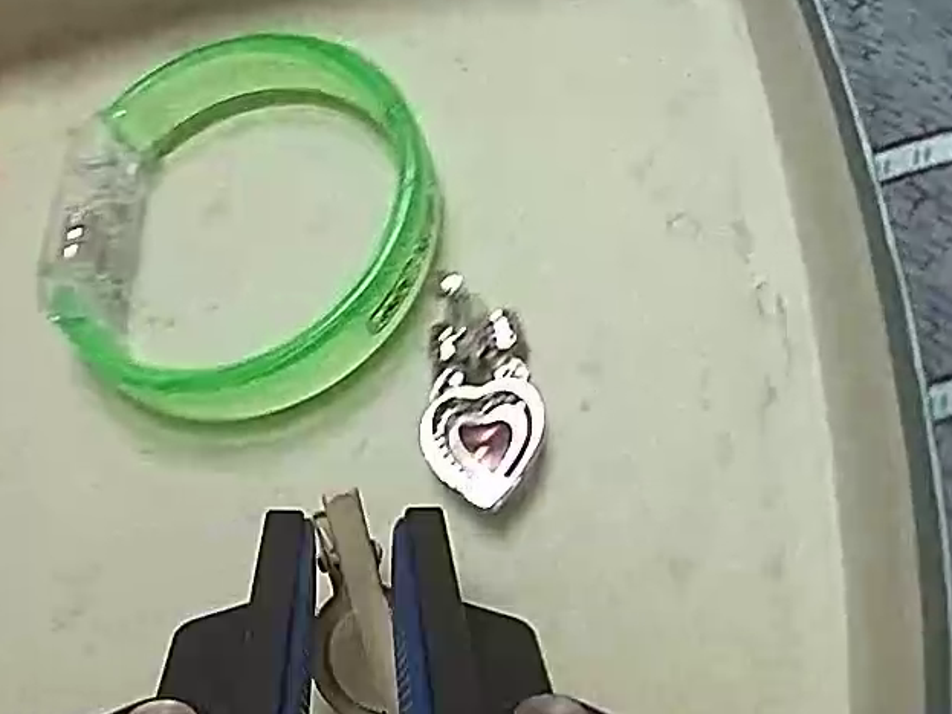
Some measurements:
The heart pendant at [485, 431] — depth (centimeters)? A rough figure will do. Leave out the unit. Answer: 14
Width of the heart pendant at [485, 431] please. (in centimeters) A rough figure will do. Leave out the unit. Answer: 2
